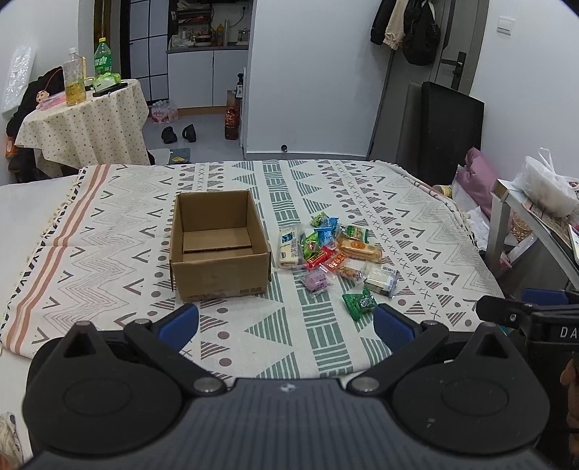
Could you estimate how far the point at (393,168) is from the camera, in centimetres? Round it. 86 cm.
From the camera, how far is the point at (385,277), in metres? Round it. 0.47 m.
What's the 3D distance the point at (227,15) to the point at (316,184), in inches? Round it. 111 in.
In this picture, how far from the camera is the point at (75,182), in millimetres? 649 mm.
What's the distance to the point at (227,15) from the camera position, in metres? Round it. 2.15 m.
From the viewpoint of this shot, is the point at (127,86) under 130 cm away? Yes.
